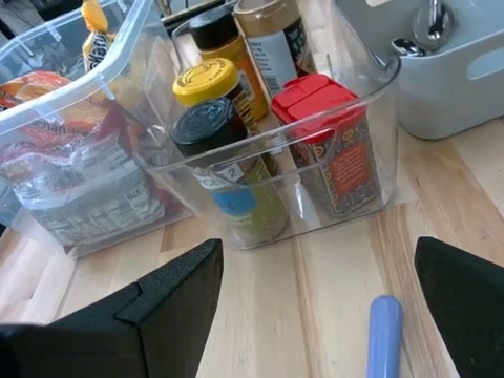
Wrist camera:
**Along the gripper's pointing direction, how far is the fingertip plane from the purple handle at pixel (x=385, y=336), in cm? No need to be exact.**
That'd be 5 cm.

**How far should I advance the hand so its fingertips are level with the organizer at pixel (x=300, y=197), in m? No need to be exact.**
Roughly 0.13 m ahead of the tips.

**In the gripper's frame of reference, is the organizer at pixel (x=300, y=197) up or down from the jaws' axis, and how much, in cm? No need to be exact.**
The TCP, moving up or down in the gripper's frame to center on the organizer at pixel (x=300, y=197), needs to go 3 cm down.

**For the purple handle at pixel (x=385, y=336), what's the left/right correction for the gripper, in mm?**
Roughly 43 mm to the right for the purple handle at pixel (x=385, y=336).

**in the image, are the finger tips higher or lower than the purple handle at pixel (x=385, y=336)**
In the image, the finger tips appear higher than the purple handle at pixel (x=385, y=336).

